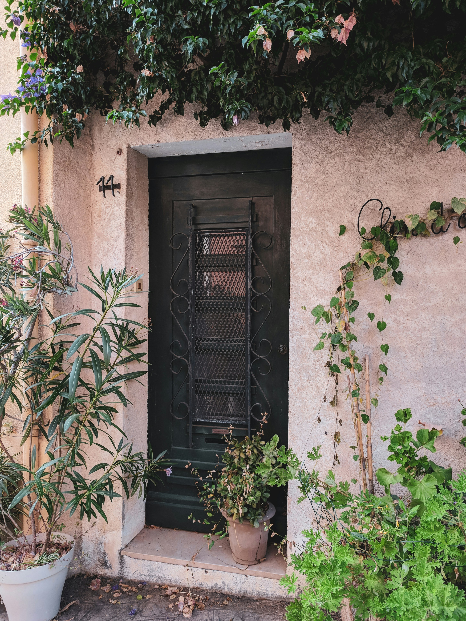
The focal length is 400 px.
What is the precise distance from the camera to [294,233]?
7.60 feet

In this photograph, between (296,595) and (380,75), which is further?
(296,595)

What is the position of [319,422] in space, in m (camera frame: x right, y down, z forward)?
(0.50, 0.64, 2.28)

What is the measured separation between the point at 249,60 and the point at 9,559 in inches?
114

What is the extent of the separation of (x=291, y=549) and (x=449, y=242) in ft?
6.38

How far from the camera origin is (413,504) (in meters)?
1.69

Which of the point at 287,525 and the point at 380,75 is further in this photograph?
the point at 287,525

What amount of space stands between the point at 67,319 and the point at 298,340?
135 centimetres

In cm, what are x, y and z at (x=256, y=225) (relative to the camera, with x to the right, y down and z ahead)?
(16, -57, 268)

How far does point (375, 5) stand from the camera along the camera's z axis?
186cm

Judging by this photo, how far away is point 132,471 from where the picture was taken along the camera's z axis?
245 centimetres

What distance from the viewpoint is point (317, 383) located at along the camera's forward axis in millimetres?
2289

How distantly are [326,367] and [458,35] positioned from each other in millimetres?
1750

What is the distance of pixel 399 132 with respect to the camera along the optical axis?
2176 mm

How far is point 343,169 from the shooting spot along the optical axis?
2250mm

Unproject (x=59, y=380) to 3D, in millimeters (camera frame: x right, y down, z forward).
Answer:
(-1067, 429, 2441)

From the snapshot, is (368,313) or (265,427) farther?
(265,427)

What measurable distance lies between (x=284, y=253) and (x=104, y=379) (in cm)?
136

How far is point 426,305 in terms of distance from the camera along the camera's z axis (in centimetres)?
215

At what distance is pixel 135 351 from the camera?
2742 millimetres

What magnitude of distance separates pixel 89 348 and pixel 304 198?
144 centimetres
